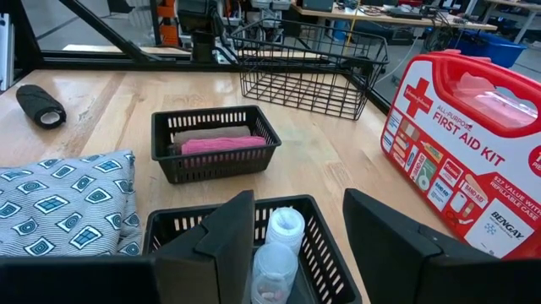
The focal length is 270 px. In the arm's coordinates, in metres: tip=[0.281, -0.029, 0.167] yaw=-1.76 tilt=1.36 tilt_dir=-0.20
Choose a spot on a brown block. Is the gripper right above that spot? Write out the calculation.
Brown block: pixel (210, 133)
Where the gripper would land: below the image
Offset right in the image ≈ -0.093 m
Offset up in the image ≈ 0.262 m
Image right, in the arm's axes = (cos(yaw), sin(yaw)) = (cos(-1.76), sin(-1.76)) = (-0.188, -0.982)
Image up, in the arm's axes = (-sin(yaw), cos(yaw)) = (0.982, -0.188)
Move = offset right * image right + offset up * image up = -0.093 * (-0.188, -0.982) + 0.262 * (0.982, -0.188) = (0.275, 0.042) m
Target = tip + move = (0.281, -0.029) + (0.275, 0.042) = (0.556, 0.013) m
Length of the move = sqrt(0.275^2 + 0.042^2) = 0.278 m
Lined up (within 0.02 m)? 0.278 >= 0.02, so no
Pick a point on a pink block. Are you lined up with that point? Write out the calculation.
Pink block: pixel (224, 144)
Where the gripper would land: below the image
Offset right in the image ≈ -0.067 m
Offset up in the image ≈ 0.220 m
Image right, in the arm's axes = (cos(yaw), sin(yaw)) = (cos(-1.76), sin(-1.76)) = (-0.188, -0.982)
Image up, in the arm's axes = (-sin(yaw), cos(yaw)) = (0.982, -0.188)
Move = offset right * image right + offset up * image up = -0.067 * (-0.188, -0.982) + 0.220 * (0.982, -0.188) = (0.229, 0.024) m
Target = tip + move = (0.281, -0.029) + (0.229, 0.024) = (0.510, -0.005) m
Length of the move = sqrt(0.229^2 + 0.024^2) = 0.230 m
Lined up (within 0.02 m)? 0.230 >= 0.02, so no
